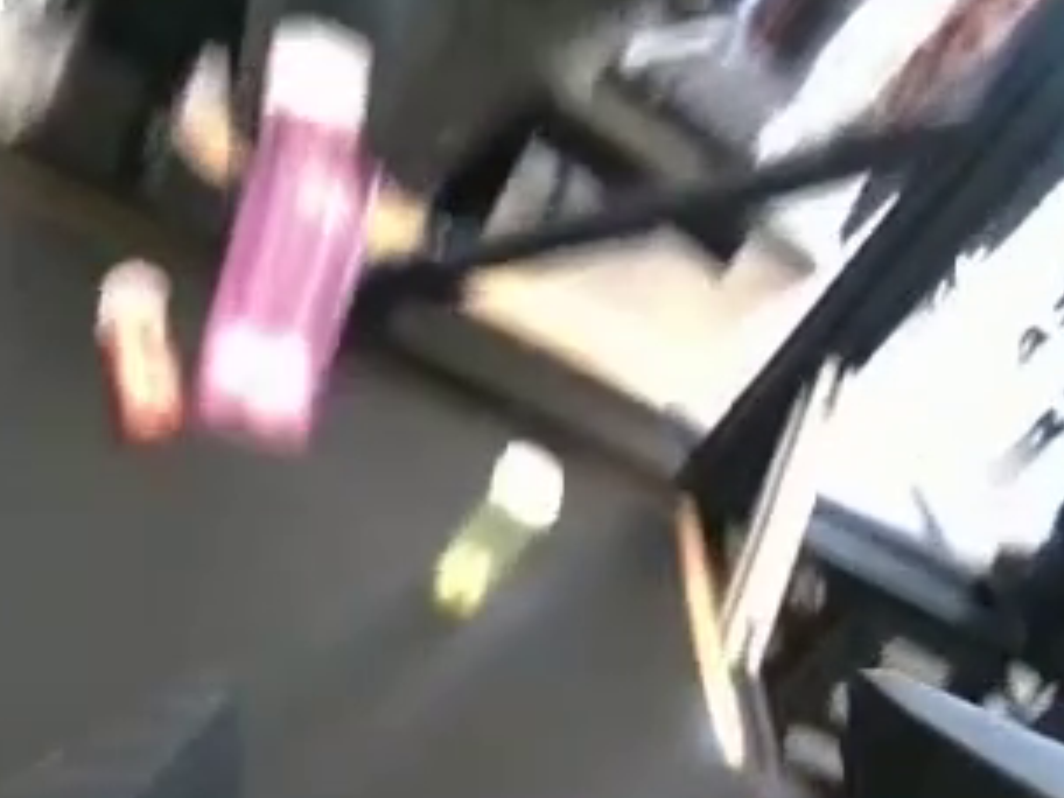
Prompt: How long is it, the pink bottle in centimetres?
Response: About 7.6 cm

Prompt: Judging by the image, how wide do you think the pink bottle is in centimetres?
Response: About 2.4 cm

Prompt: I want to know how far the pink bottle is from the camera. Report lengths in centimetres.
Response: About 20.1 cm

